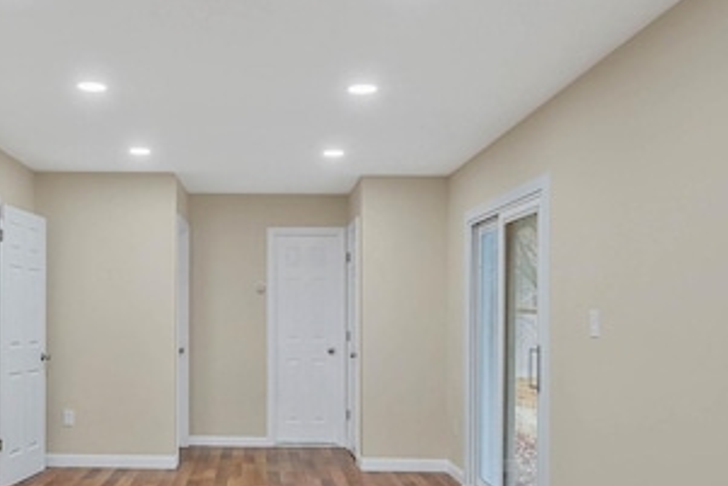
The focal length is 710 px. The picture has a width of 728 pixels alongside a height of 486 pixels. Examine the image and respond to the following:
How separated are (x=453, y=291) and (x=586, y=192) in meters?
2.21

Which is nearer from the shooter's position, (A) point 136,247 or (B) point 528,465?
(B) point 528,465

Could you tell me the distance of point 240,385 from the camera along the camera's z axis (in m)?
6.48

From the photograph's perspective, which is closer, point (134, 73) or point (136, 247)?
point (134, 73)

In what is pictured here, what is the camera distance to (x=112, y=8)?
8.84ft

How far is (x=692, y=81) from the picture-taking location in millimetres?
2803

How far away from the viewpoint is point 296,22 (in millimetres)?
2924

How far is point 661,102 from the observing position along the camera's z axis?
9.86ft

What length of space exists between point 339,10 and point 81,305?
368cm

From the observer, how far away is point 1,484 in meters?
4.44

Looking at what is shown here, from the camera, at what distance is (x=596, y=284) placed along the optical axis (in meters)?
3.44

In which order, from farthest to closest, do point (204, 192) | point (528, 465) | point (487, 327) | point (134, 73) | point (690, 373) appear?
point (204, 192) → point (487, 327) → point (528, 465) → point (134, 73) → point (690, 373)

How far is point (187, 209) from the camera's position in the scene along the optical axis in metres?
6.52

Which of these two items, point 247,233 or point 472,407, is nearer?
point 472,407

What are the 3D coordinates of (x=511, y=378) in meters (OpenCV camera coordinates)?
(0.90, 0.88, 4.64)

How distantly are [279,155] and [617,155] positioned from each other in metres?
2.50

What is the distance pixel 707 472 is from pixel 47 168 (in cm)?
482

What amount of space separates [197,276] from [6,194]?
209 cm

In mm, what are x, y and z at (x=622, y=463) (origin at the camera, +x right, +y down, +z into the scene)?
(1050, 928, 3071)

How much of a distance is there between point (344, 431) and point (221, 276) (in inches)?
73.3

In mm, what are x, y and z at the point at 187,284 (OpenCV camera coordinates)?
(-1671, 388, 6467)

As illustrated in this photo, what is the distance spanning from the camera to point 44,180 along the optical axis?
219 inches

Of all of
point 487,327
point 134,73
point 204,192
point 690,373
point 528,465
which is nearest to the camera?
point 690,373
